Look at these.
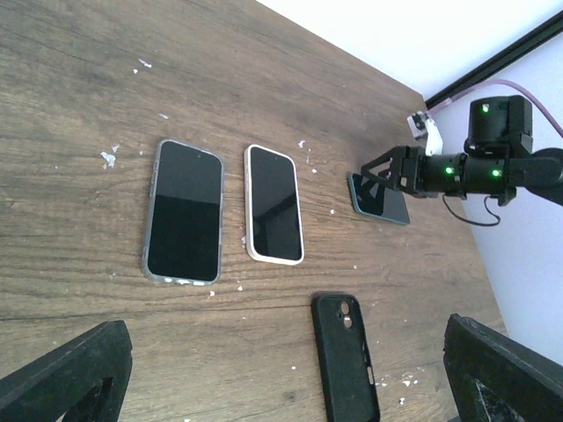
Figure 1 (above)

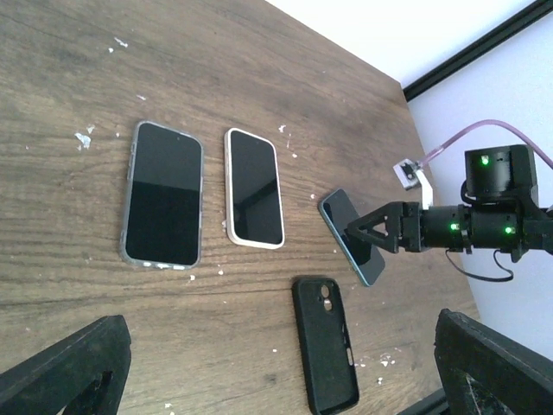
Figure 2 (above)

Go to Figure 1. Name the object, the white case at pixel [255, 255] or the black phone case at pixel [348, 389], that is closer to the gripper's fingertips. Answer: the white case
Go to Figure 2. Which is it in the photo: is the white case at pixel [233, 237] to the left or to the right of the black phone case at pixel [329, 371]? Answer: left
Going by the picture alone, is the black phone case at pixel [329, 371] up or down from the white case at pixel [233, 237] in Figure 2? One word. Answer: down
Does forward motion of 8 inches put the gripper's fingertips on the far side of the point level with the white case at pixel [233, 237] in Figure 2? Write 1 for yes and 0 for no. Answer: 0
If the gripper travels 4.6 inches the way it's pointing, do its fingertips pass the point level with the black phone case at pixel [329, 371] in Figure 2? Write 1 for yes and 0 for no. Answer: 0
